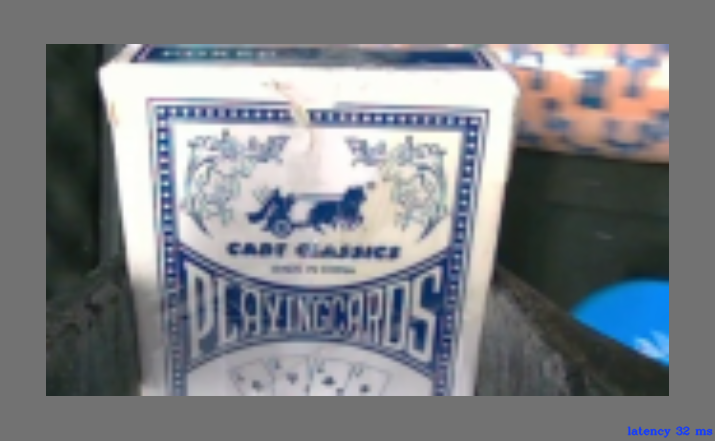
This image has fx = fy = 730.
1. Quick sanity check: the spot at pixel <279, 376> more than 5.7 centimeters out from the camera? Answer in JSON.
{"value": true}
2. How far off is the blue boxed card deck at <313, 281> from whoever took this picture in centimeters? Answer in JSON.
{"value_cm": 12.8}
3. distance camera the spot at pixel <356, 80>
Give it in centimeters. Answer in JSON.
{"value_cm": 11.2}
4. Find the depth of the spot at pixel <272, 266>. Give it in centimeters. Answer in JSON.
{"value_cm": 12.7}
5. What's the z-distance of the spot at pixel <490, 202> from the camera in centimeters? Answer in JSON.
{"value_cm": 12.3}
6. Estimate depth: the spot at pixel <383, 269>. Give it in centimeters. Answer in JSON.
{"value_cm": 12.8}
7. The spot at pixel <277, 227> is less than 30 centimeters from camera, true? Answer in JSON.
{"value": true}
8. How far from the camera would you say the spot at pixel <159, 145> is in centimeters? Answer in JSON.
{"value_cm": 11.5}
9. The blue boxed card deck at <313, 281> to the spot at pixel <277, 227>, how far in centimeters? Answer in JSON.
{"value_cm": 1.2}
